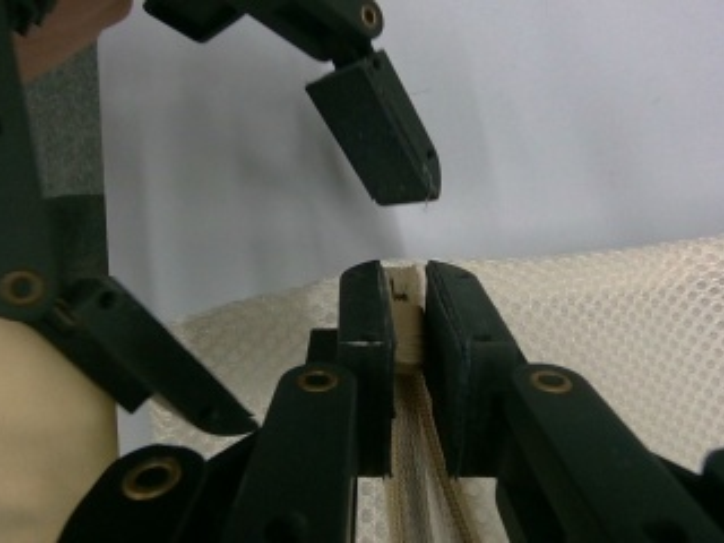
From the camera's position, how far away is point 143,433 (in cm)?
15.1

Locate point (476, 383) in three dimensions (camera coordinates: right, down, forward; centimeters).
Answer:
(1.7, 1.6, 7.2)

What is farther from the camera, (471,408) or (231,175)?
(231,175)

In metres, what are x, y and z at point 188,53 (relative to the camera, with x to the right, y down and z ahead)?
(-0.067, -0.084, 0.189)

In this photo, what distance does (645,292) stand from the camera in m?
0.157

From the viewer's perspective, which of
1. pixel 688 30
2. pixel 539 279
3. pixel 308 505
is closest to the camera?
pixel 308 505

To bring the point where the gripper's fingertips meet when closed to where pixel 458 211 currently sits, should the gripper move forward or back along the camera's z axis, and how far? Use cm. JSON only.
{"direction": "forward", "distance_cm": 5.5}

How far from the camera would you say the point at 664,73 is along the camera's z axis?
0.584ft

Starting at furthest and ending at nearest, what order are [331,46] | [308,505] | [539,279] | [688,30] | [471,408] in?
1. [688,30]
2. [539,279]
3. [331,46]
4. [471,408]
5. [308,505]

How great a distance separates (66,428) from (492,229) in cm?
18.8

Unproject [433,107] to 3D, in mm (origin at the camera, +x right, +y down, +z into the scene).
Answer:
(26, -59, 178)

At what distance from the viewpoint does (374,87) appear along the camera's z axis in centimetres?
11.4

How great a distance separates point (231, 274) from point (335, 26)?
8.7 cm

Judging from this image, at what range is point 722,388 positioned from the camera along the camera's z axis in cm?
14.0

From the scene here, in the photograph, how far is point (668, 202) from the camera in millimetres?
165

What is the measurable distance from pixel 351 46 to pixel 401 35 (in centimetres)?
8.3

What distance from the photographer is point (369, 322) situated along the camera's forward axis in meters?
0.079

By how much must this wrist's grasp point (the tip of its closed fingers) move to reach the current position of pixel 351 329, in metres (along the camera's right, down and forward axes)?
(-0.010, 0.003, -0.035)

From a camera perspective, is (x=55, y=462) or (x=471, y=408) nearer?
(x=471, y=408)

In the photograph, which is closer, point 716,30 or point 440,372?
point 440,372

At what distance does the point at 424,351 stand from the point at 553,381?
27 mm

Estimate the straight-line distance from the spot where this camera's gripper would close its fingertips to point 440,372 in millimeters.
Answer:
32

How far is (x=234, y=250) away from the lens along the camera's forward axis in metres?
0.167

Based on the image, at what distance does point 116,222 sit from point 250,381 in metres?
0.078

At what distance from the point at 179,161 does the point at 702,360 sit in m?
0.182

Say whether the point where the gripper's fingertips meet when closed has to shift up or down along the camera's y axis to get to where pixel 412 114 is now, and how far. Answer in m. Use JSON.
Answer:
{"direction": "up", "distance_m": 0.045}

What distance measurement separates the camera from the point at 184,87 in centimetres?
18.5
